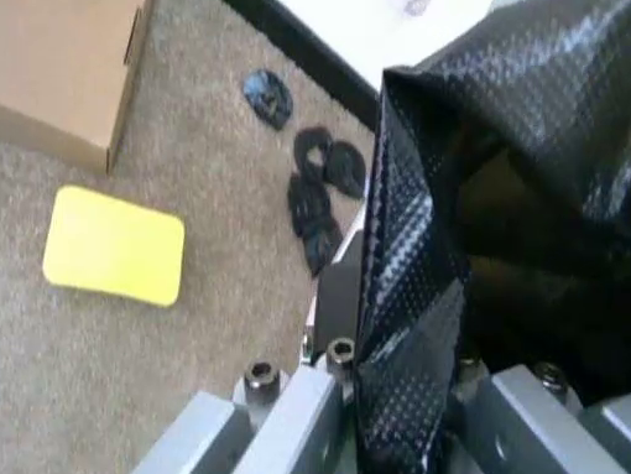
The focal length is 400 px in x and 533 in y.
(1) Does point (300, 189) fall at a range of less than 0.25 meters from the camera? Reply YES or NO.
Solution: NO
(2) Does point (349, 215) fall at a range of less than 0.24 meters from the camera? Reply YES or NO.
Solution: NO
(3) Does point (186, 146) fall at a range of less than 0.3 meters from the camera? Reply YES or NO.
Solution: NO
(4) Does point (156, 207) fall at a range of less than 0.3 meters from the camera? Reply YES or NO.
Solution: NO
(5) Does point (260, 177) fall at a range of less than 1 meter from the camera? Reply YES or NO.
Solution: YES
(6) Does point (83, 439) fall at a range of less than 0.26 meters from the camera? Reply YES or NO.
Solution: NO
